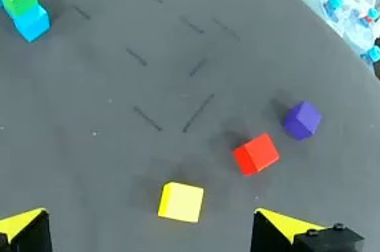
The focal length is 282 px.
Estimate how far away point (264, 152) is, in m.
0.260
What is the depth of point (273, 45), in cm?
34.9
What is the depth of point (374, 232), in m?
0.292
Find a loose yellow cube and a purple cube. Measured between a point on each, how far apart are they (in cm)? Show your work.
Loose yellow cube: pixel (181, 202), depth ≈ 22.9 cm
Purple cube: pixel (302, 120), depth ≈ 28.2 cm
Offset in the image plane ≈ 15.4 cm
Depth offset = 28.2 - 22.9 = 5.3 cm
Total distance = √(offset in the image plane² + depth offset²) = √(15.4² + 5.3²) = 16.3 cm
